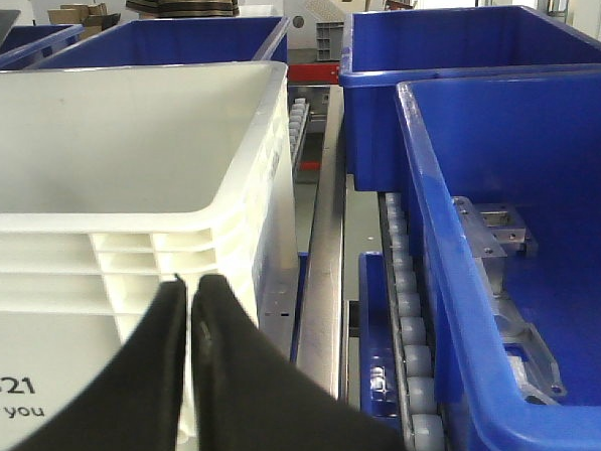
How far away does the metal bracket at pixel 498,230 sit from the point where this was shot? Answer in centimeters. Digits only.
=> 52.6
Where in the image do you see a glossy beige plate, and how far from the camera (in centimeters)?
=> not in the image
